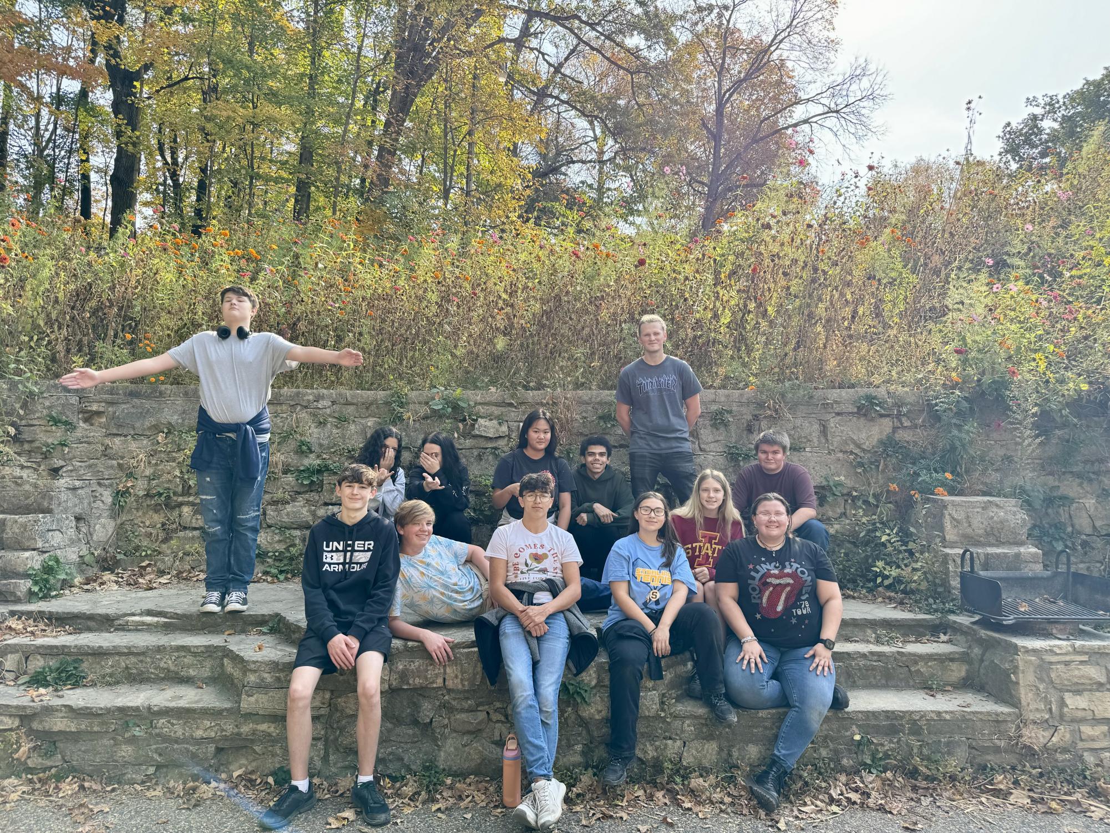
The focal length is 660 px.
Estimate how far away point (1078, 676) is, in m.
3.47
